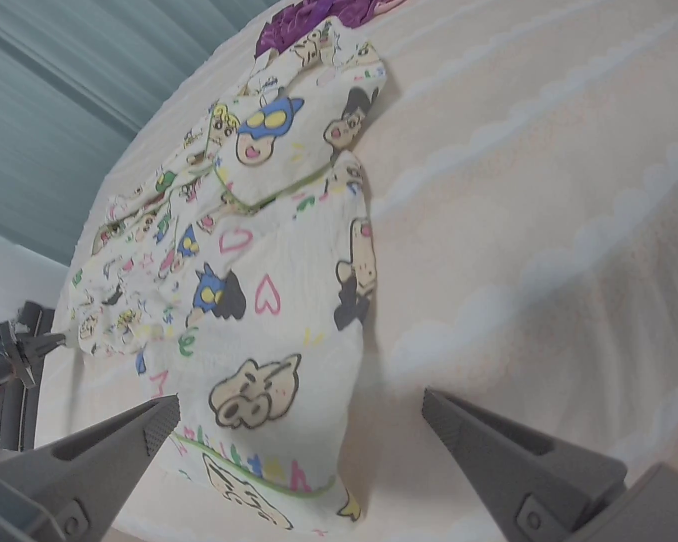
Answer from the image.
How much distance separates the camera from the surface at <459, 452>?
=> 6.6 centimetres.
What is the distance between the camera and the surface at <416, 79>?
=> About 16.9 centimetres.
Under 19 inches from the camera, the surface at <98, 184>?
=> Nope.
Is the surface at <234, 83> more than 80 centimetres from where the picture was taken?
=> Nope.
